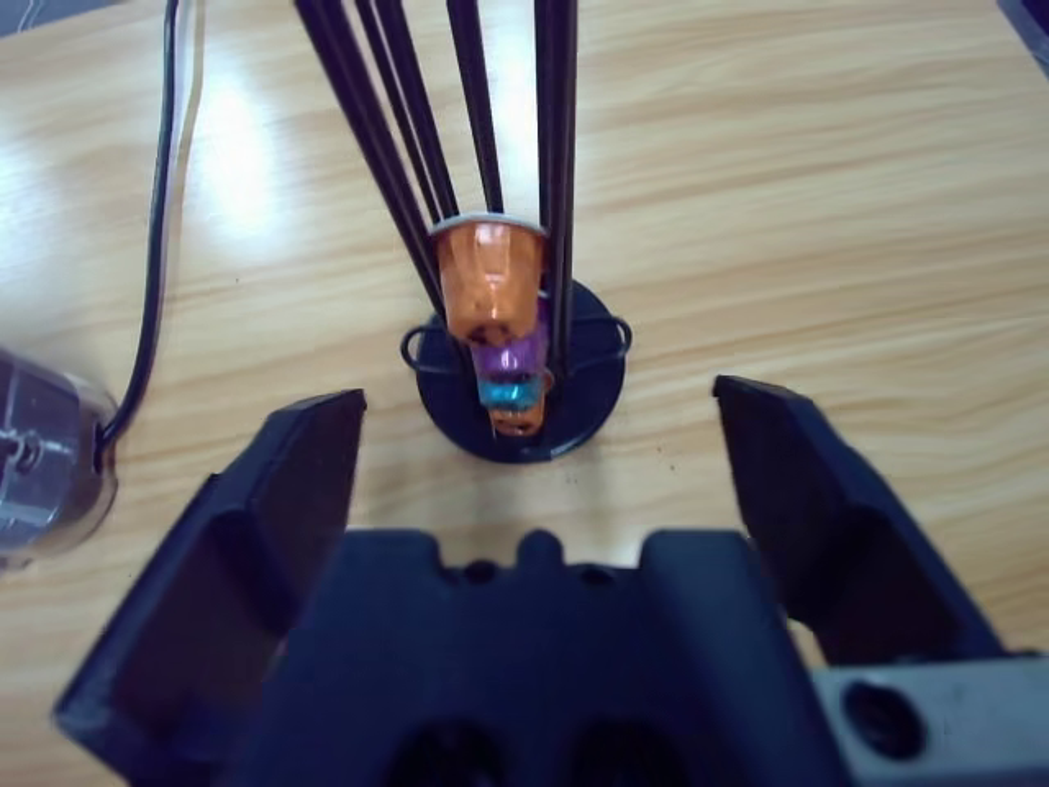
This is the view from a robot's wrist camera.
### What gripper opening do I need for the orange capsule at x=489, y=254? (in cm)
Best guess: 2.6 cm.

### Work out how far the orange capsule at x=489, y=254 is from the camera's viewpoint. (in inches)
4.8 in.

